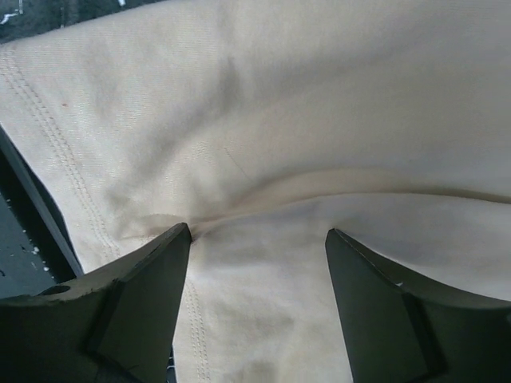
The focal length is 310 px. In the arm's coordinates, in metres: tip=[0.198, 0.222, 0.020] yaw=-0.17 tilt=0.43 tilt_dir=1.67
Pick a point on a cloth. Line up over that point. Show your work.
Cloth: pixel (267, 124)
Going straight down, the gripper lands at: (256, 227)
Offset right in the picture ≈ 0.005 m
Offset up in the picture ≈ 0.052 m
Picture right, in the arm's axes = (cos(yaw), sin(yaw)) = (cos(-0.17), sin(-0.17)) = (0.986, -0.169)
Picture up, in the arm's axes = (-sin(yaw), cos(yaw)) = (0.169, 0.986)
Move = offset right * picture right + offset up * picture up = 0.005 * (0.986, -0.169) + 0.052 * (0.169, 0.986) = (0.014, 0.050) m
Goal = tip + move = (0.198, 0.222) + (0.014, 0.050) = (0.212, 0.272) m
Length of the move = sqrt(0.014^2 + 0.050^2) = 0.052 m
Already lined up (within 0.02 m)? 0.052 >= 0.02, so no
